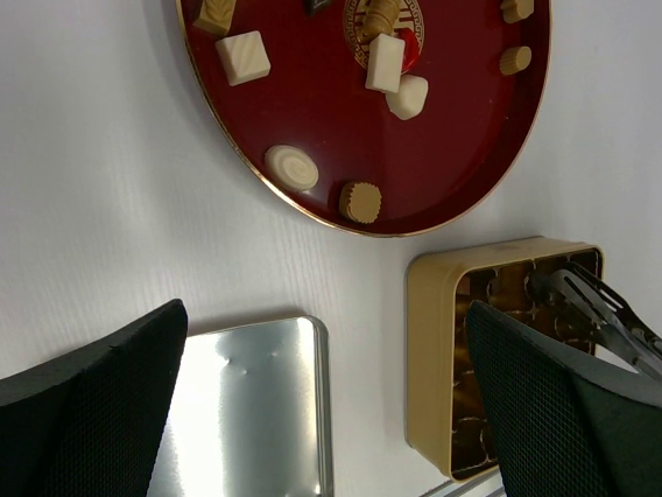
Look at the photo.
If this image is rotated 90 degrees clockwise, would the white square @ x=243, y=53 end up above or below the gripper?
Above

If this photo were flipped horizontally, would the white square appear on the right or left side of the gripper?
Right

